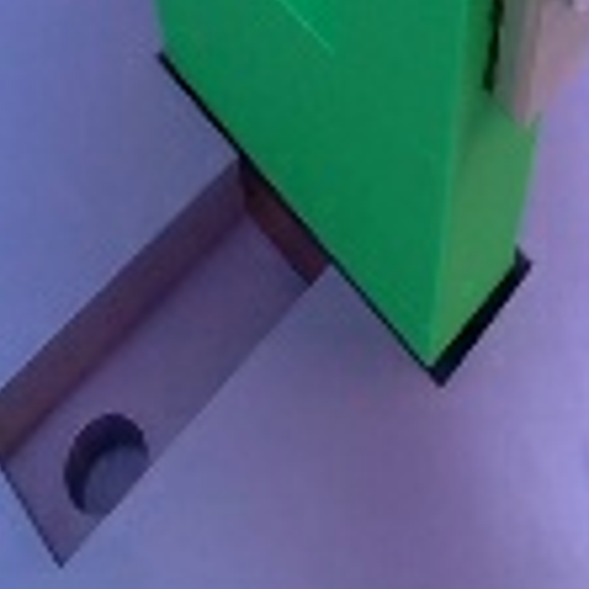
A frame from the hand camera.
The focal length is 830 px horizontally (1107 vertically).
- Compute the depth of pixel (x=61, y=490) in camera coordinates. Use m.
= 0.206
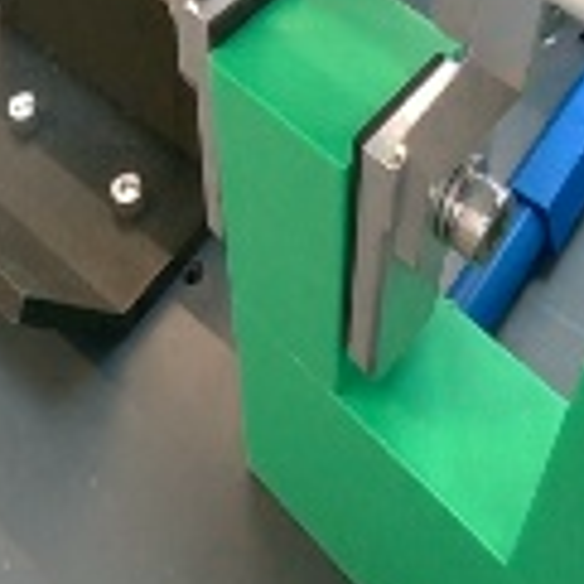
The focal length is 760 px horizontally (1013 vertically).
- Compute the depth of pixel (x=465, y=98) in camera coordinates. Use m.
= 0.120
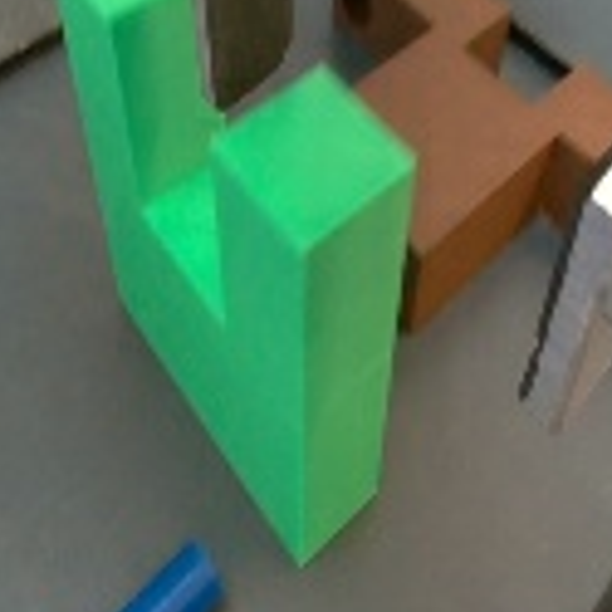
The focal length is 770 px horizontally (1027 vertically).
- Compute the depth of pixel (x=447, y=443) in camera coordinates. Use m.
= 0.240
